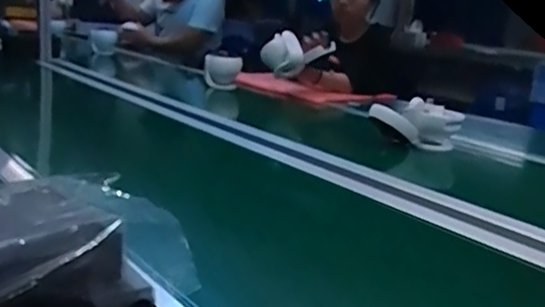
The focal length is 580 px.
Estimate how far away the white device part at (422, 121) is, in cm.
123.2
